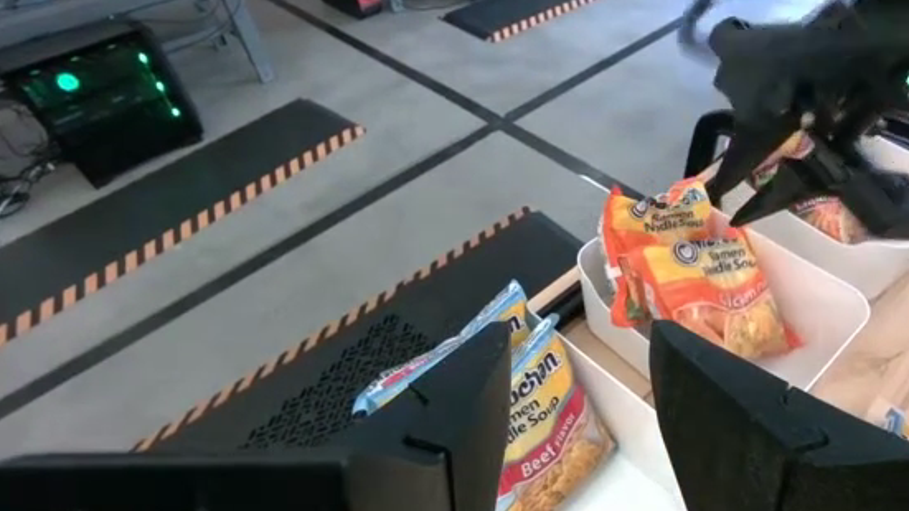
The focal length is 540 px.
Q1. What left-right shift would put the TCP in line with the orange-red packet at <701, 274>?
(a) 0.13 meters right (b) 0.13 meters left
A1. (a) 0.13 meters right

Q2. What left-right shift would put the TCP in line with the white tray at <824, 305>?
(a) 0.23 meters left (b) 0.23 meters right
A2. (b) 0.23 meters right

Q3. How far forward until the jaws are level with the white tray at <824, 305>?
(a) 0.29 meters (b) 2.26 meters (c) 0.58 meters (d) 1.14 meters
A3. (a) 0.29 meters

Q4. Tell me the along-axis distance from the gripper's tips to the orange-red packet at <701, 274>.
(a) 0.30 meters (b) 0.20 meters
A4. (a) 0.30 meters

